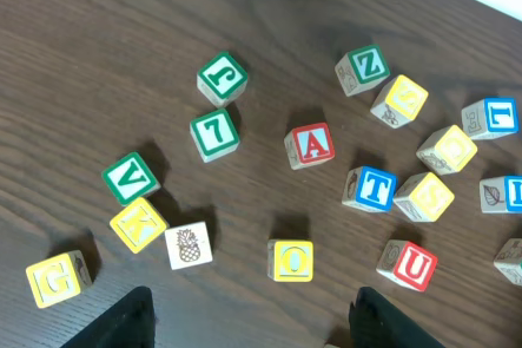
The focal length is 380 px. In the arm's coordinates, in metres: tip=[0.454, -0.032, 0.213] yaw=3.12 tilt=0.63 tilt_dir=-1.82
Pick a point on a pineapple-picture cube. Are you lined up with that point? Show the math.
Pineapple-picture cube: at (189, 243)
Where the gripper would land if lowered straight down: (207, 259)
Gap right in the image ≈ -0.014 m
Gap up in the image ≈ 0.012 m
Image right, in the arm's axes = (cos(yaw), sin(yaw)) = (cos(3.12), sin(3.12)) = (-1.000, 0.022)
Image up, in the arm's axes = (-sin(yaw), cos(yaw)) = (-0.022, -1.000)
Move = gap right × image right + gap up × image up = -0.014 × (-1.000, 0.022) + 0.012 × (-0.022, -1.000) = (0.014, -0.012) m
Goal = tip + move = (0.454, -0.032) + (0.014, -0.012) = (0.468, -0.044) m
Distance to move = √(0.014² + (-0.012)²) = 0.018 m
Lined up (within 0.02 m)? 0.018 < 0.02, so yes
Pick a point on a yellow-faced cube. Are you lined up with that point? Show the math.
Yellow-faced cube: at (138, 224)
Where the gripper would land if lowered straight down: (207, 259)
Gap right in the image ≈ -0.051 m
Gap up in the image ≈ 0.025 m
Image right, in the arm's axes = (cos(yaw), sin(yaw)) = (cos(3.12), sin(3.12)) = (-1.000, 0.022)
Image up, in the arm's axes = (-sin(yaw), cos(yaw)) = (-0.022, -1.000)
Move = gap right × image right + gap up × image up = -0.051 × (-1.000, 0.022) + 0.025 × (-0.022, -1.000) = (0.050, -0.026) m
Goal = tip + move = (0.454, -0.032) + (0.050, -0.026) = (0.504, -0.058) m
Distance to move = √(0.050² + (-0.026)²) = 0.056 m
Lined up (within 0.02 m)? 0.056 ≥ 0.02, so no
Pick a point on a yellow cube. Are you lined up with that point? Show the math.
Yellow cube: at (448, 150)
Where the gripper would land if lowered straight down: (207, 259)
Gap right in the image ≈ 0.197 m
Gap up in the image ≈ 0.088 m
Image right, in the arm's axes = (cos(yaw), sin(yaw)) = (cos(3.12), sin(3.12)) = (-1.000, 0.022)
Image up, in the arm's axes = (-sin(yaw), cos(yaw)) = (-0.022, -1.000)
Move = gap right × image right + gap up × image up = 0.197 × (-1.000, 0.022) + 0.088 × (-0.022, -1.000) = (-0.199, -0.084) m
Goal = tip + move = (0.454, -0.032) + (-0.199, -0.084) = (0.255, -0.116) m
Distance to move = √((-0.199)² + (-0.084)²) = 0.216 m
Lined up (within 0.02 m)? 0.216 ≥ 0.02, so no
